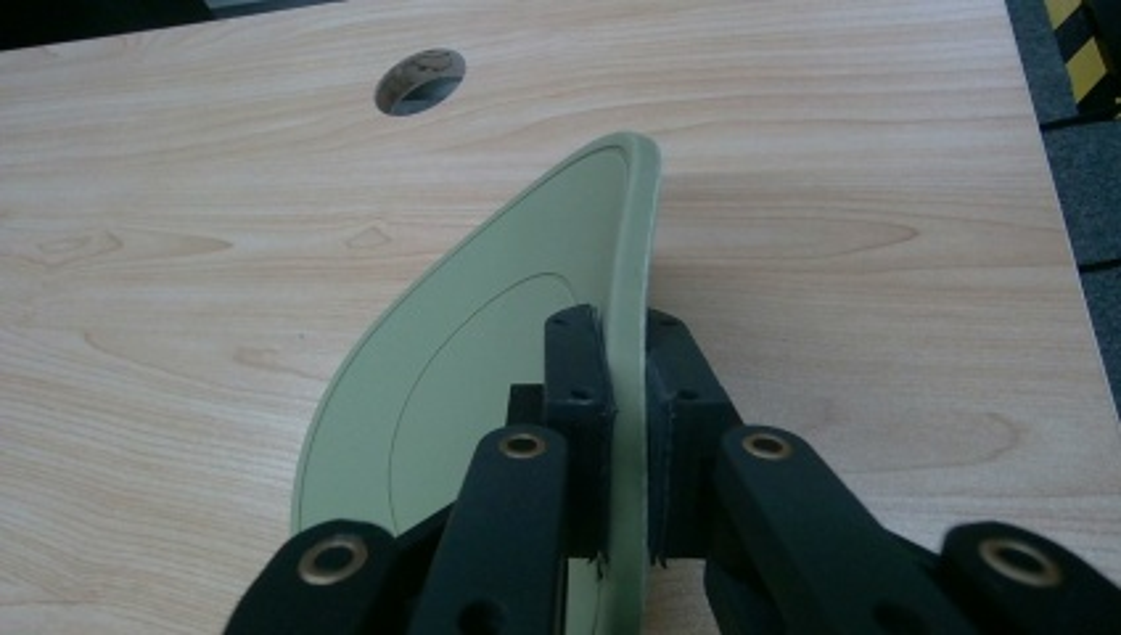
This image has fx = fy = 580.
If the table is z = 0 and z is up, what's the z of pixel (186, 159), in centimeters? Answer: 0.0 cm
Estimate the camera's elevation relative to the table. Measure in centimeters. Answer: 16.2 cm
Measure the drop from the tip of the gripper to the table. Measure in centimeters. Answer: 6.3 cm
